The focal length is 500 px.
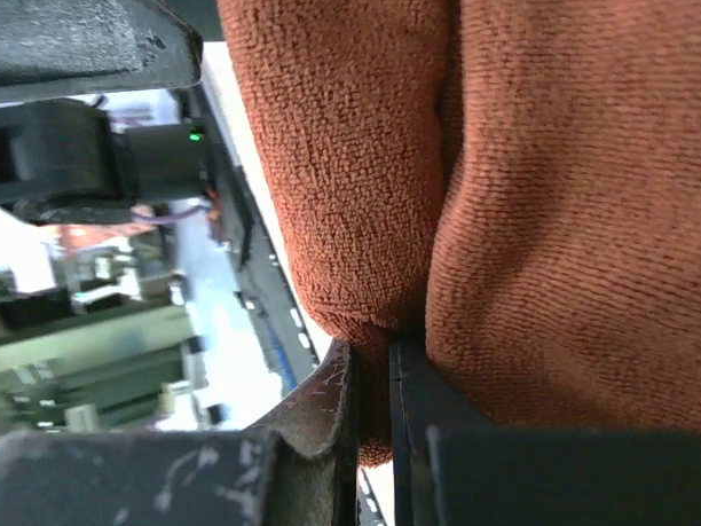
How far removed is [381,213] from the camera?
0.353ft

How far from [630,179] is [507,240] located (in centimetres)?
2.5

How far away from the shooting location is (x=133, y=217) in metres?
0.409

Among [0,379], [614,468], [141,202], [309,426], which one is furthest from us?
[0,379]

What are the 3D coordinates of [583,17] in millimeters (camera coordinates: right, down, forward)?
(39, -41, 79)

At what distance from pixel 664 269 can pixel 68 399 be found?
467.4 centimetres

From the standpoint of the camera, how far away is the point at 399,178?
0.341 ft

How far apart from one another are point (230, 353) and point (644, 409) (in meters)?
0.532

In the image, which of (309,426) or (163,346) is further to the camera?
(163,346)

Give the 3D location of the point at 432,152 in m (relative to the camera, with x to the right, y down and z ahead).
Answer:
(0.018, -0.023, 0.105)

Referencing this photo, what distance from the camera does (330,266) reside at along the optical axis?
0.382 ft

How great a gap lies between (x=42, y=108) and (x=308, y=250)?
0.330 metres

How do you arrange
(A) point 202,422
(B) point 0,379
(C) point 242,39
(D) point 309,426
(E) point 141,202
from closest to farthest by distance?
(D) point 309,426, (C) point 242,39, (E) point 141,202, (A) point 202,422, (B) point 0,379

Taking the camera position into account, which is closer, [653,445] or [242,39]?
[653,445]

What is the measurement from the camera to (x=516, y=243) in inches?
3.80

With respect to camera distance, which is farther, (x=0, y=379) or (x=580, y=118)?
(x=0, y=379)

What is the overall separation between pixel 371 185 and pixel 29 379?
4.643 m

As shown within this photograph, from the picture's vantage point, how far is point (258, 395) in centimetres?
48.5

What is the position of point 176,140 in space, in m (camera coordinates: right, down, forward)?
(-0.138, -0.098, 0.411)

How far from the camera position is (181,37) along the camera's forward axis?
0.373 feet

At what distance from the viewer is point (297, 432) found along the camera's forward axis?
7.3 cm

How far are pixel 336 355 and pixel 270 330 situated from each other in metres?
0.278

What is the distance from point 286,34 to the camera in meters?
0.096
